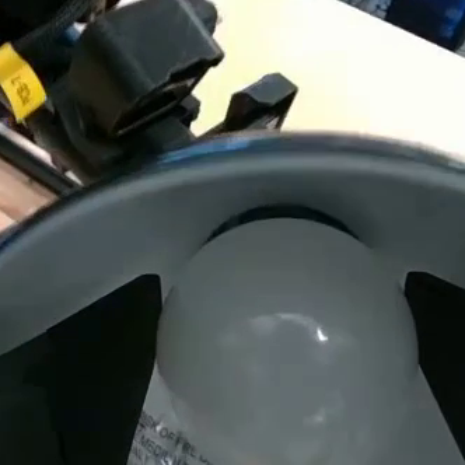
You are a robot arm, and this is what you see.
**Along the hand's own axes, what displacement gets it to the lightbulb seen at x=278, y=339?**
0 centimeters left, 0 centimeters down and 2 centimeters back

